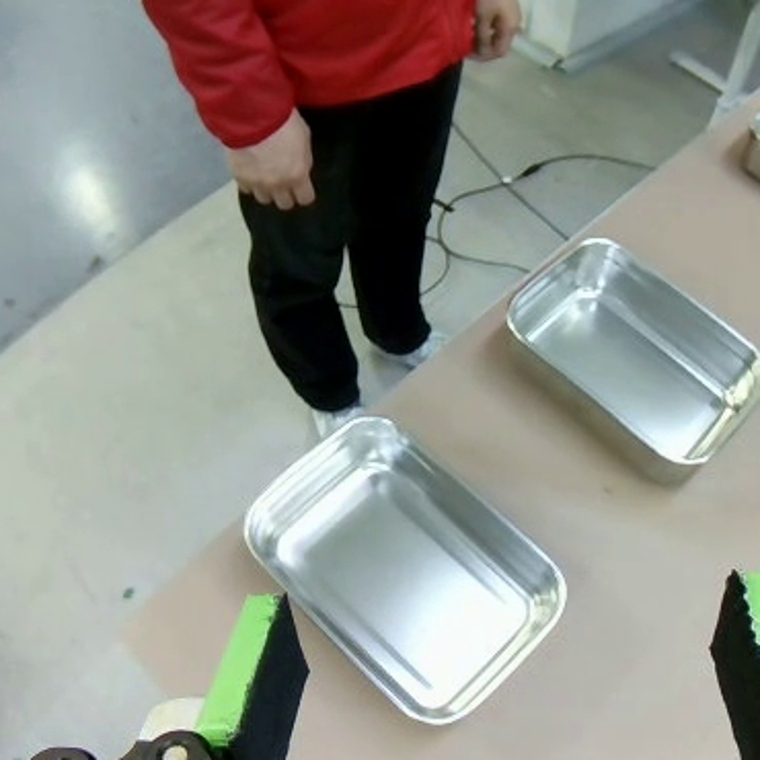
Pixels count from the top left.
How long is the container at pixel [631, 354] at its longest point? Use mm.

190 millimeters

